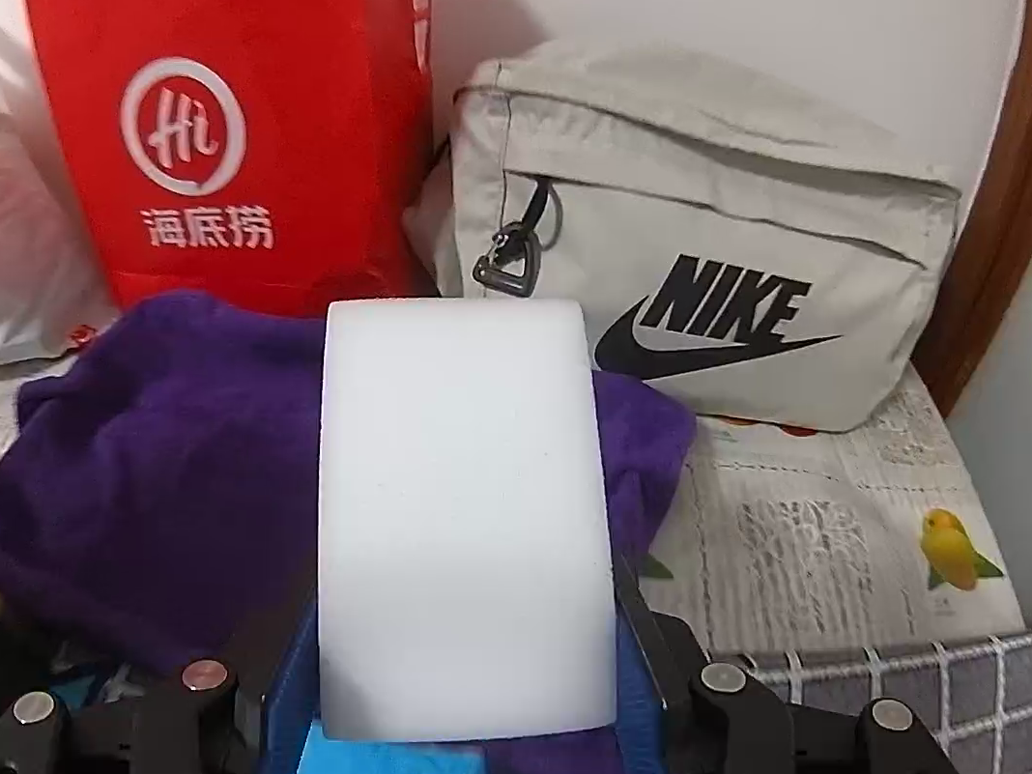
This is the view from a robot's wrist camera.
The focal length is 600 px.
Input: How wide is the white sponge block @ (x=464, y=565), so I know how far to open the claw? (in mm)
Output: Roughly 50 millimeters.
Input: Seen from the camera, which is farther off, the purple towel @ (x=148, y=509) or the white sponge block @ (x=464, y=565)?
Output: The purple towel.
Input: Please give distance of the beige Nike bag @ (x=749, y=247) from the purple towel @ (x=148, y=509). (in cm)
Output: Roughly 34.8 centimeters.
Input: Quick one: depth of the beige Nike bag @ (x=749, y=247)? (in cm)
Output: Roughly 28.1 centimeters.
